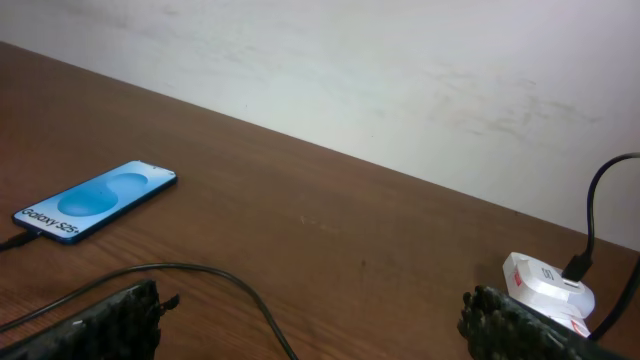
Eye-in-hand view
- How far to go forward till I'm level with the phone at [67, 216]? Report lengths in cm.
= 21.0
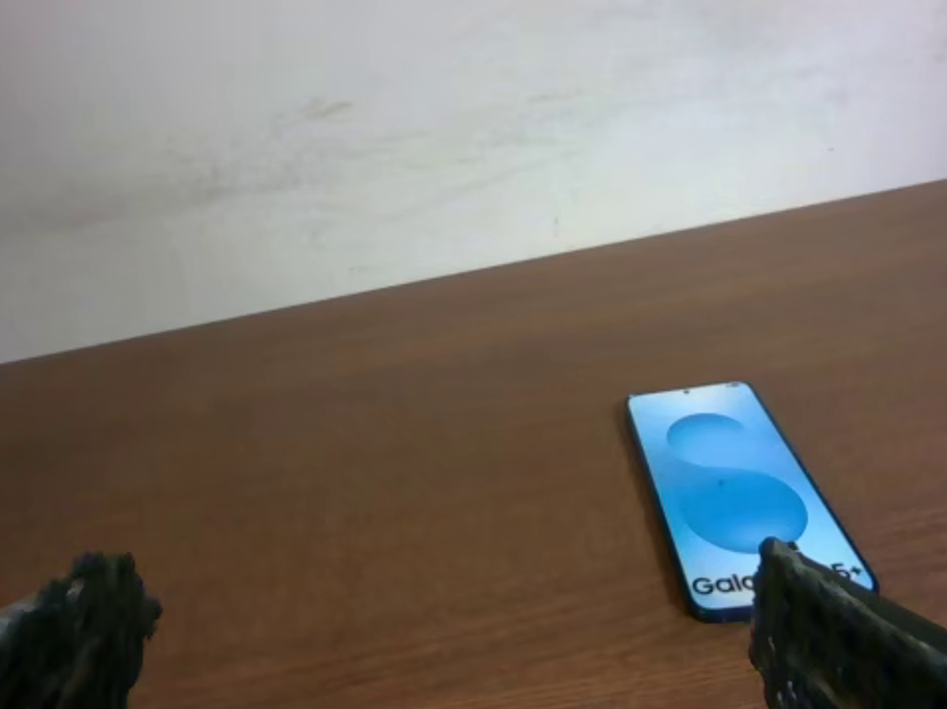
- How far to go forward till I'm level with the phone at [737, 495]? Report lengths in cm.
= 18.3
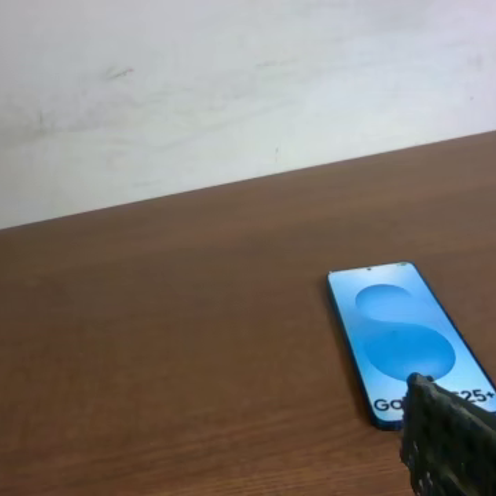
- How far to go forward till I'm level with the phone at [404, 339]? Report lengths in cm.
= 18.2
